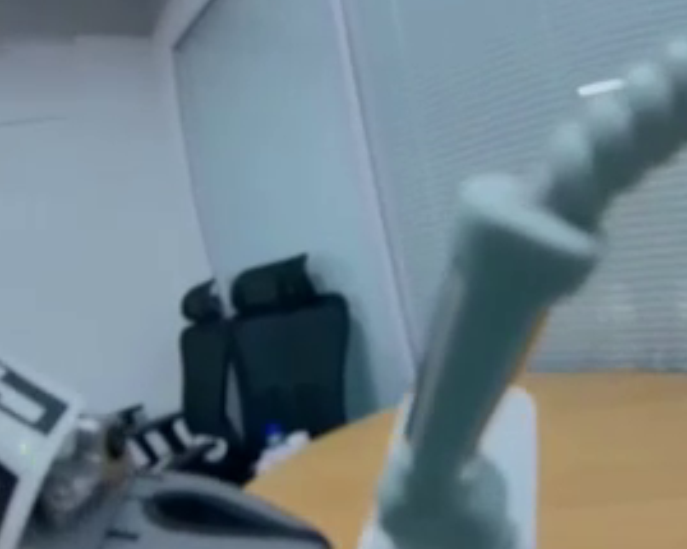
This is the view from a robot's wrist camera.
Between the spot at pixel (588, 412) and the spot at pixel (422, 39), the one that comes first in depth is the spot at pixel (588, 412).
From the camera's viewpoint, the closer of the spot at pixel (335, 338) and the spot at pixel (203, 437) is the spot at pixel (335, 338).
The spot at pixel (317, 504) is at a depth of 48 cm.
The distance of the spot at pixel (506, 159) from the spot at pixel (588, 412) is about 58 cm.
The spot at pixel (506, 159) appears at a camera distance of 83 cm.
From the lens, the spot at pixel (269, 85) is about 141 cm away.
